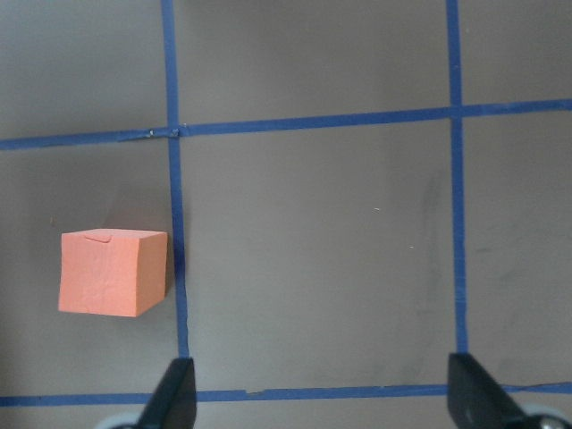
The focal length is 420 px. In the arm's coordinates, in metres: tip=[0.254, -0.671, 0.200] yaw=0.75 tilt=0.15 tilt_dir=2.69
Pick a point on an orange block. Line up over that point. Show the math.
Orange block: at (113, 268)
Where the gripper would land: (317, 290)
Gap right in the picture ≈ -0.150 m
Gap up in the picture ≈ 0.028 m
Picture right, in the arm's axes = (cos(yaw), sin(yaw)) = (cos(0.75), sin(0.75)) = (0.732, 0.682)
Picture up, in the arm's axes = (-sin(yaw), cos(yaw)) = (-0.682, 0.732)
Move = gap right × picture right + gap up × picture up = -0.150 × (0.732, 0.682) + 0.028 × (-0.682, 0.732) = (-0.129, -0.082) m
Target = tip + move = (0.254, -0.671) + (-0.129, -0.082) = (0.125, -0.753) m
Distance to move = √((-0.129)² + (-0.082)²) = 0.153 m
Already lined up (within 0.02 m)? 0.153 ≥ 0.02, so no
